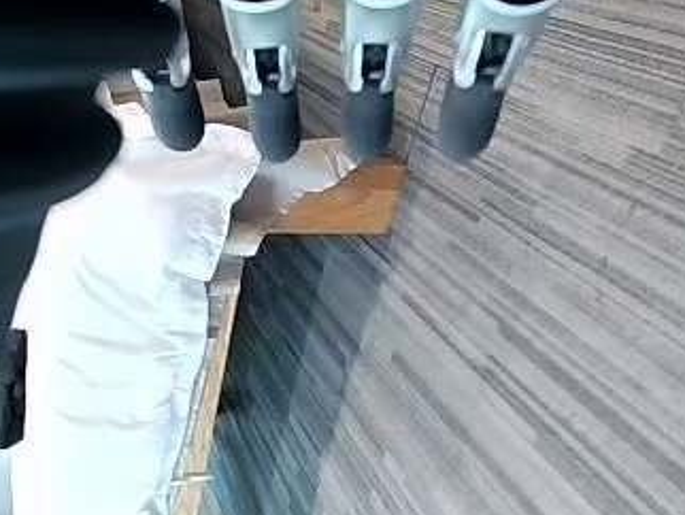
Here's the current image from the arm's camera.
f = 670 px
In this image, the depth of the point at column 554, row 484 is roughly 91.6cm.
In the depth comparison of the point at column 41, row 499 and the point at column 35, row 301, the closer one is the point at column 35, row 301.
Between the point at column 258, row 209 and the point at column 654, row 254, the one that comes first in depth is the point at column 654, row 254.
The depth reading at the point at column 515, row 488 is 97.5cm.
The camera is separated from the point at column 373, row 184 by 111.4cm.
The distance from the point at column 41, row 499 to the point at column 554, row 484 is 85.7cm.
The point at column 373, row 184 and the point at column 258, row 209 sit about 20.8cm from each other.
